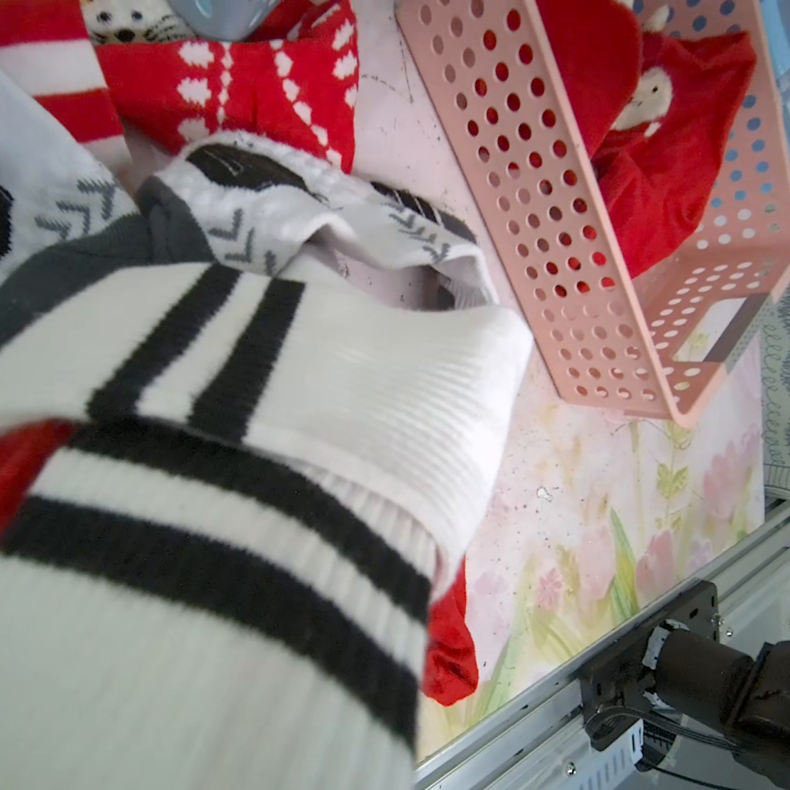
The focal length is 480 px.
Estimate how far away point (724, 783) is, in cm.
49.6
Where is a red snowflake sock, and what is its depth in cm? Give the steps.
Position in the image: (281, 90)
Opposite edges: (138, 126), (357, 83)
Size in pixels = sqrt((357 - 138)**2 + (126 - 83)**2) = 223 px
Physical size ~ 10.7 cm
Distance = focal length * physical size / size in pixels = 480 * 10.7 / 223 = 23.0 cm
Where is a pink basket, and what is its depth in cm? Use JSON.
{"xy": [613, 326], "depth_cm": 28.0}
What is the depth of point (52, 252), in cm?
15.1
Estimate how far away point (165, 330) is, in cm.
9.7
